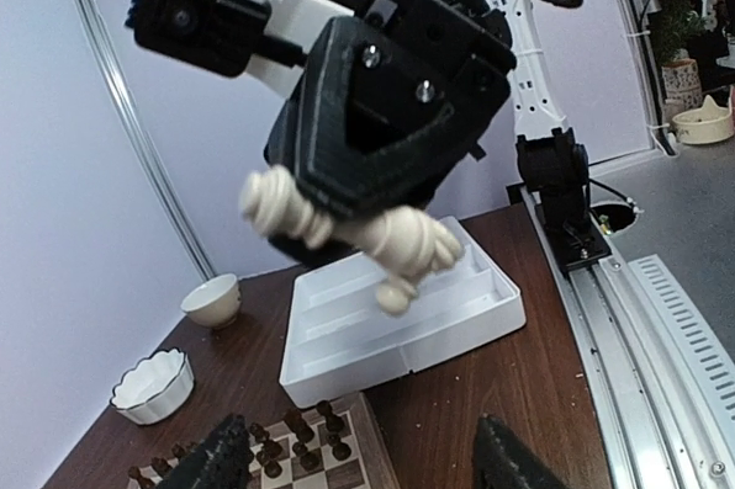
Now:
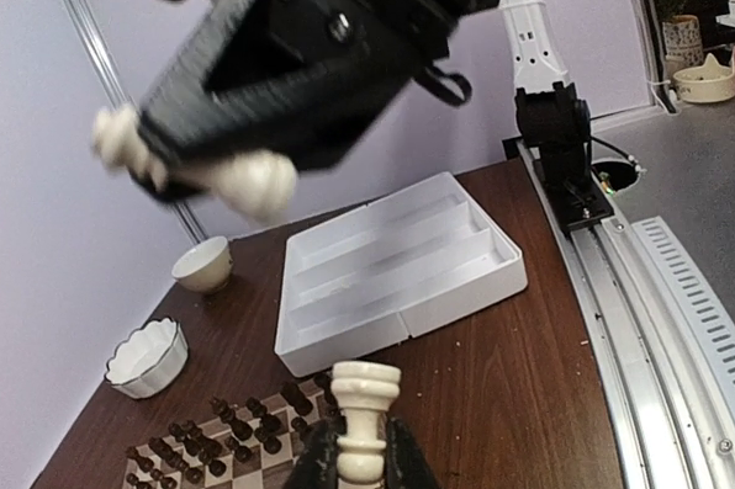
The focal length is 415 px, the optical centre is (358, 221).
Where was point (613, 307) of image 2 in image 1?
[609, 342]
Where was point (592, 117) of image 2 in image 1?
[592, 162]
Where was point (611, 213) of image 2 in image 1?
[608, 253]
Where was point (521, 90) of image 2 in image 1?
[521, 137]
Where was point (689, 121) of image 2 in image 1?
[688, 162]
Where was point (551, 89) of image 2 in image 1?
[550, 135]
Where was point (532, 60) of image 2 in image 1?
[531, 108]
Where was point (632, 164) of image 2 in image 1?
[630, 206]
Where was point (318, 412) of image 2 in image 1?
[319, 439]
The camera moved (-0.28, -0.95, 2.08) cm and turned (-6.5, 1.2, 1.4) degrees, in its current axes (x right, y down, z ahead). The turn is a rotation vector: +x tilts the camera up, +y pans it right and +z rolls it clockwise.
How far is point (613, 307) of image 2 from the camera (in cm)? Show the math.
In image 1: (609, 342)
Lens distortion: too large to triangulate
Estimated depth ~ 32.5 cm
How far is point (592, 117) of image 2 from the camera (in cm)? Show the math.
In image 1: (592, 162)
Lens distortion: too large to triangulate
Estimated depth ~ 65.7 cm
